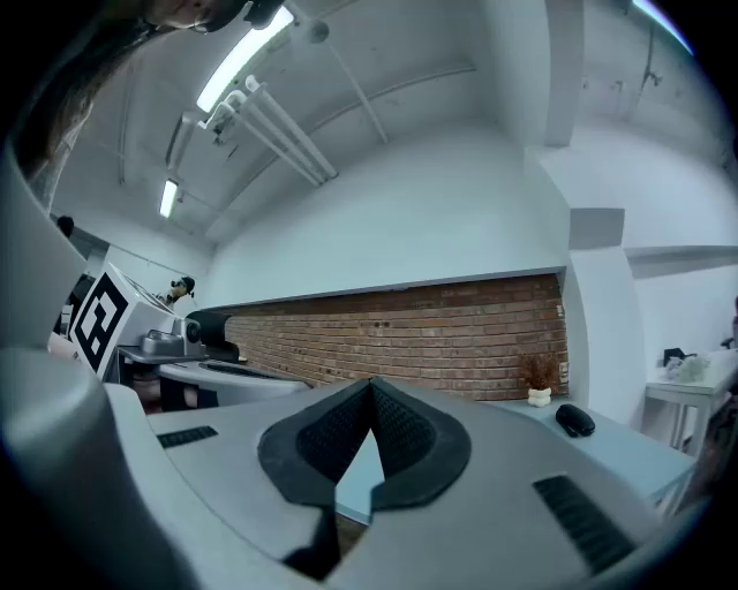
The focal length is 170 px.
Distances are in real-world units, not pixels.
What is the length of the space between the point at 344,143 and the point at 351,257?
61.55 inches

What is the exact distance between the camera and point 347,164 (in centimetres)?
173.4

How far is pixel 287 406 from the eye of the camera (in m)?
0.062

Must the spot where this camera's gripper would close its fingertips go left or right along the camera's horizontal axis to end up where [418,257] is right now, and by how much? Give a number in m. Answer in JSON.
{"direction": "right", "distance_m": 0.289}

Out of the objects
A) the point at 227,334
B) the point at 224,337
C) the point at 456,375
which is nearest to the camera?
the point at 224,337

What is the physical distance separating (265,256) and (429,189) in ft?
6.293

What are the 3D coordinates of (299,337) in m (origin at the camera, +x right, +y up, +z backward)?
(-0.642, -0.387, -1.462)

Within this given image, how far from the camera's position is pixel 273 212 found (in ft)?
7.296

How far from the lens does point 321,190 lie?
1.781 meters

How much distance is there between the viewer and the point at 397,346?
3.478 ft

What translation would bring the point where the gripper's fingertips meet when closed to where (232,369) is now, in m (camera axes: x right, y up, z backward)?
(-0.113, -0.013, -0.014)

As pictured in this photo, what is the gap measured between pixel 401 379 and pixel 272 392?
3.383ft

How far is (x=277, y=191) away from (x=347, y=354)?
2673mm

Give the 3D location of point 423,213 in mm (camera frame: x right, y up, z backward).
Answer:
(354, 540, -1090)

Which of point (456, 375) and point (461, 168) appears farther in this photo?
point (461, 168)

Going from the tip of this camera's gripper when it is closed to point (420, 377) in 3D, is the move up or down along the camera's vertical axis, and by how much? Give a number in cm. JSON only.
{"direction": "down", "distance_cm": 43.6}

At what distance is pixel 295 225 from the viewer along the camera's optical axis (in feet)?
5.876

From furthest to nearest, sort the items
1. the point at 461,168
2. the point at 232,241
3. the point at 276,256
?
1. the point at 232,241
2. the point at 276,256
3. the point at 461,168

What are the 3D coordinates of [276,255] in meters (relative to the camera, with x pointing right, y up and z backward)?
(-1.075, 0.435, -1.803)

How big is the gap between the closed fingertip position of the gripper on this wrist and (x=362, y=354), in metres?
1.104

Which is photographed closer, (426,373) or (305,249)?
(426,373)

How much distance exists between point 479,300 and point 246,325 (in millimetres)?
2512

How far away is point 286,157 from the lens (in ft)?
5.129

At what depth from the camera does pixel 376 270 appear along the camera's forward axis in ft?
3.698

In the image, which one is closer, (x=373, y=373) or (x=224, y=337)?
(x=224, y=337)

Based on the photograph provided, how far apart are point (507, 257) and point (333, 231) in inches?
50.96

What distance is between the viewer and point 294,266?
5.129ft
